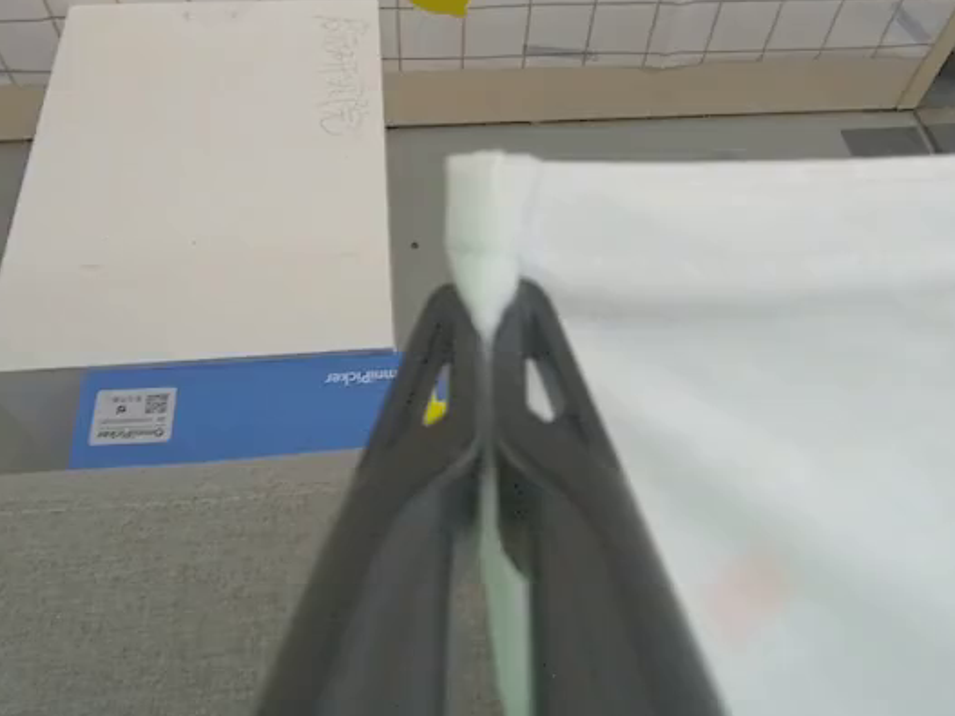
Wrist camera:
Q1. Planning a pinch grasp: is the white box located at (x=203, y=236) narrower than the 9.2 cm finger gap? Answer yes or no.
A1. no

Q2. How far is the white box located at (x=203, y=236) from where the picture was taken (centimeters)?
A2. About 53 cm from the camera.

